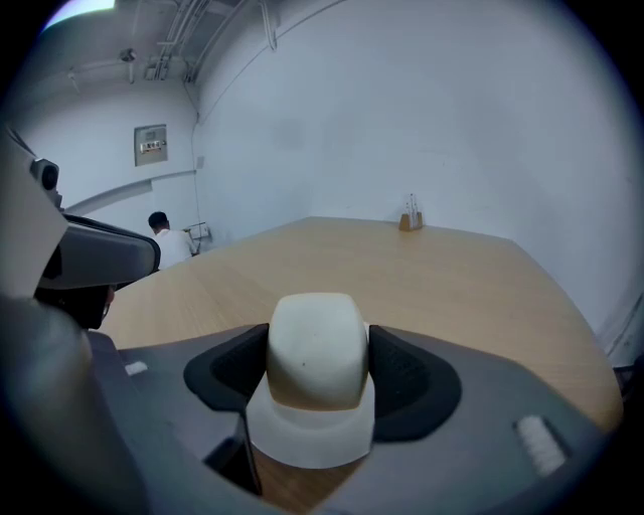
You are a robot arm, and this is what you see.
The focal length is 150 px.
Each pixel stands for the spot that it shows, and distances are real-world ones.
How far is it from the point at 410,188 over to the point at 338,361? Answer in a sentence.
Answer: It comes to 63.0 centimeters.
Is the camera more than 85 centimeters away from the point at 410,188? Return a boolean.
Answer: false
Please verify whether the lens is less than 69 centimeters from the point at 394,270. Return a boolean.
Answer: true
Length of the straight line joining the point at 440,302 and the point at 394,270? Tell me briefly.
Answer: About 11.1 centimeters.
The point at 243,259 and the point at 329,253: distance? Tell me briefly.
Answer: 24.6 centimeters
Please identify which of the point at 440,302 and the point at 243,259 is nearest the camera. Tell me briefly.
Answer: Going with the point at 440,302.
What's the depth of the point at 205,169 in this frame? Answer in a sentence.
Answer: It's roughly 144.5 centimeters from the lens.
